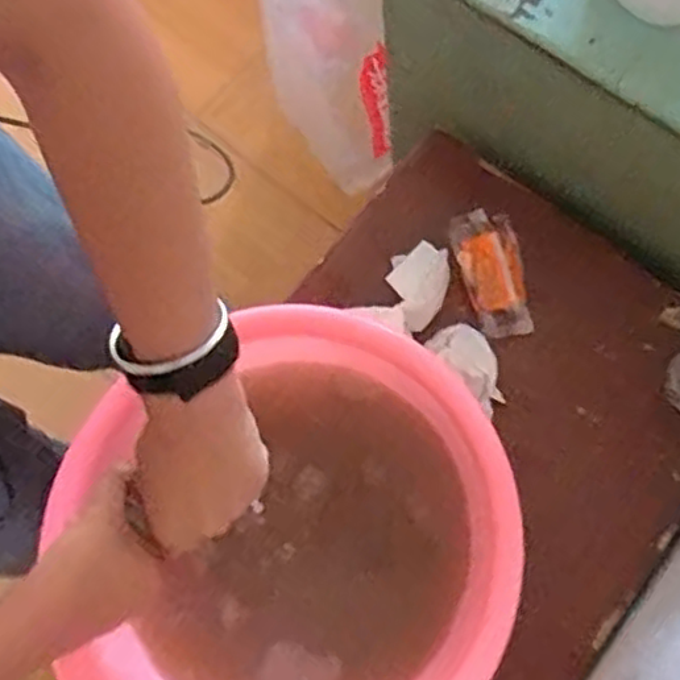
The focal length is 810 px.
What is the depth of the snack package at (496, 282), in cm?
74.1
